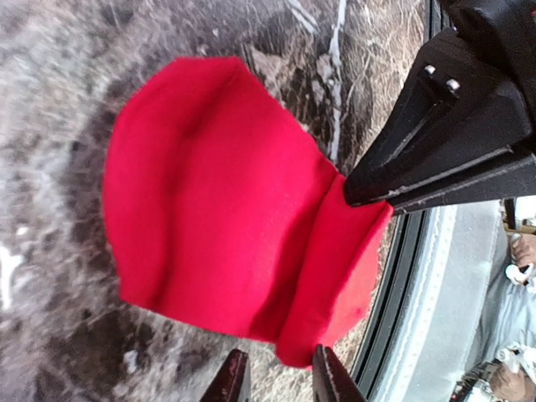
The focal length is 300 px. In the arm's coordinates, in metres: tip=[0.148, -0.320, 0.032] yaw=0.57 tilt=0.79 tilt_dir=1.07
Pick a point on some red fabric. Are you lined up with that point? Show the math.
Red fabric: at (235, 238)
Going straight down, the gripper lands at: (269, 351)
Error right in the image: about -0.007 m
Error up in the image: about 0.040 m
Image right, in the arm's axes = (cos(yaw), sin(yaw)) = (cos(0.57), sin(0.57)) = (0.842, 0.540)
Image up, in the arm's axes = (-sin(yaw), cos(yaw)) = (-0.540, 0.842)
Move = error right * image right + error up * image up = -0.007 * (0.842, 0.540) + 0.040 * (-0.540, 0.842) = (-0.027, 0.030) m
Target = tip + move = (0.148, -0.320) + (-0.027, 0.030) = (0.121, -0.290) m
Length of the move = sqrt((-0.027)^2 + 0.030^2) = 0.040 m
Lined up (within 0.02 m)? 0.040 >= 0.02, so no
